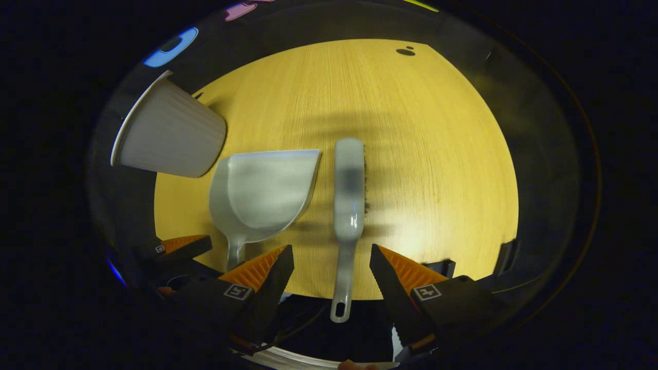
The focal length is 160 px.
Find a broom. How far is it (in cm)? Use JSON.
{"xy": [349, 190], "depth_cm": 19.1}
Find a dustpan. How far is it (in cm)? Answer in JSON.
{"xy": [262, 192], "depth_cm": 25.1}
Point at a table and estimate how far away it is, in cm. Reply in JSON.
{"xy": [436, 153], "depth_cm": 21.0}
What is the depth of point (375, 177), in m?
0.22
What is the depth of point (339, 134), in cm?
24.4
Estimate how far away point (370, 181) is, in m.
0.23
